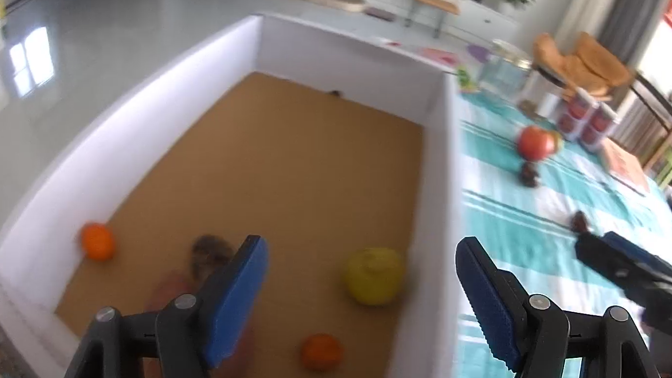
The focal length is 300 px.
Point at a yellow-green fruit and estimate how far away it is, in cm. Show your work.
Location: (375, 275)
Edge pixels: (342, 277), (406, 277)
Size in pixels = 406 - 342 = 64 px
Physical size ≈ 5.0 cm
Depth = focal length × physical size / size in pixels = 300 × 5.0 / 64 = 23.4 cm
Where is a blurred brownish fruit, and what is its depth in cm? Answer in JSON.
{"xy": [207, 252], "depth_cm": 21.3}
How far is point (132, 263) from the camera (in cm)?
19.5
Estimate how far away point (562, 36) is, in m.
2.207
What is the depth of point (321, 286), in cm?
23.9
